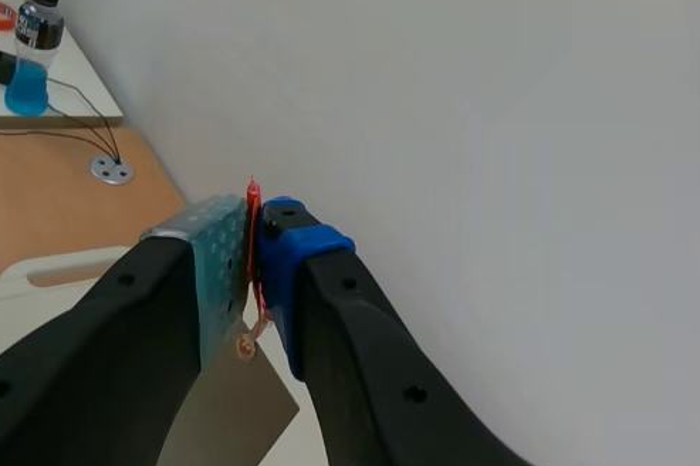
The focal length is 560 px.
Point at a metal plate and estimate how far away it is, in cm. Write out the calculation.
Pixel: (105, 169)
Edge pixels: (90, 163), (131, 177)
Span in pixels = √((131 − 90)² + (177 − 163)²) = 43 px
Real span ≈ 7.5 cm
Depth = focal length × real span / span in pixels = 560 × 7.5 / 43 = 97.7 cm
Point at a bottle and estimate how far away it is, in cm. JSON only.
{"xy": [39, 24], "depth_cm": 87.4}
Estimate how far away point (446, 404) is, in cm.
6.4
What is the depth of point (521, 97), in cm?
55.5
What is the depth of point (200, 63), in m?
0.918
